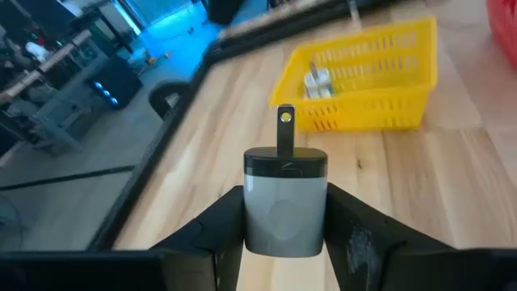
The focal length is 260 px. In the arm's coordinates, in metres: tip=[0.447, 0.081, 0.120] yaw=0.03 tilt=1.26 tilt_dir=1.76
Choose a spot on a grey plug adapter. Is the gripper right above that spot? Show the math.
Grey plug adapter: pixel (284, 212)
Where the gripper would land: (284, 193)
Offset right in the image ≈ 0.005 m
Offset up in the image ≈ -0.021 m
Image right, in the arm's axes = (cos(yaw), sin(yaw)) = (cos(0.03), sin(0.03)) = (1.000, 0.030)
Image up, in the arm's axes = (-sin(yaw), cos(yaw)) = (-0.030, 1.000)
Move = offset right × image right + offset up × image up = 0.005 × (1.000, 0.030) + (-0.021) × (-0.030, 1.000) = (0.006, -0.021) m
Goal = tip + move = (0.447, 0.081) + (0.006, -0.021) = (0.453, 0.060) m
Length of the move = √(0.006² + (-0.021)²) = 0.022 m
Lined up (within 0.02 m)? 0.022 ≥ 0.02, so no
